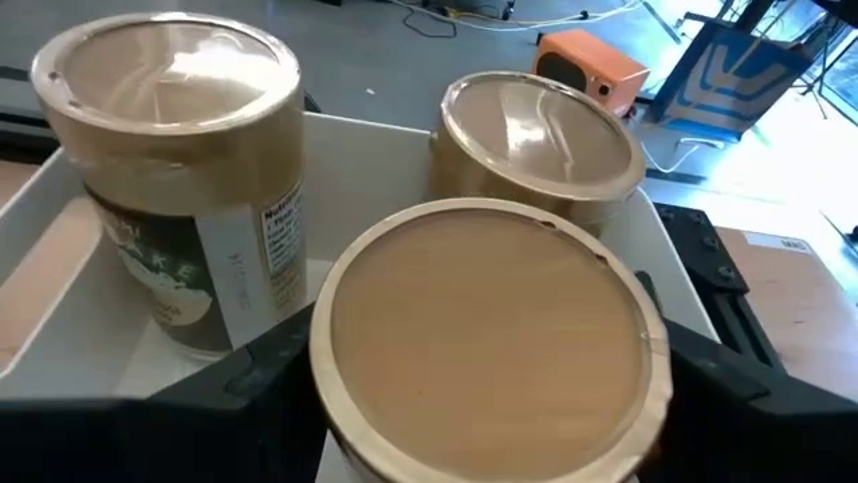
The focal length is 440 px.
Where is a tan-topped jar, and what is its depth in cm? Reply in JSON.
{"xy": [168, 87], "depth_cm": 11.3}
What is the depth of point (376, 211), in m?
0.207
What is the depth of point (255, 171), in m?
0.119
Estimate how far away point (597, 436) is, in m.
0.068
